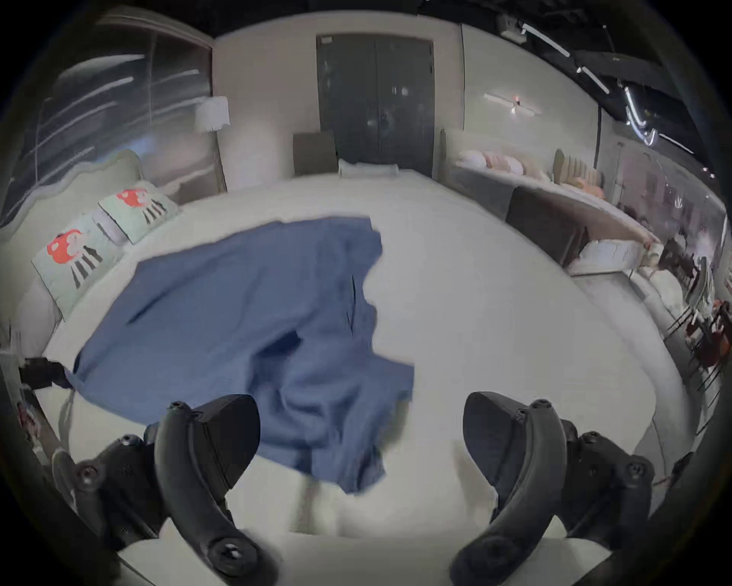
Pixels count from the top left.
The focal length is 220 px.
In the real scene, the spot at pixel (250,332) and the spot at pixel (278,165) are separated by 277.0 centimeters, point to point.
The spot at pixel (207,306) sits 26.1 centimeters from the camera.
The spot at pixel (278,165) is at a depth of 224.4 centimeters.
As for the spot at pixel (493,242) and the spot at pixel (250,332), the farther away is the spot at pixel (493,242).
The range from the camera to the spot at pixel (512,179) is 143.1 centimeters.
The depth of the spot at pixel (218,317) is 24.4 centimeters.
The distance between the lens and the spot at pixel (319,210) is 57.6 centimeters.
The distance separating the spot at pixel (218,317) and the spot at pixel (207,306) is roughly 4.2 centimeters.
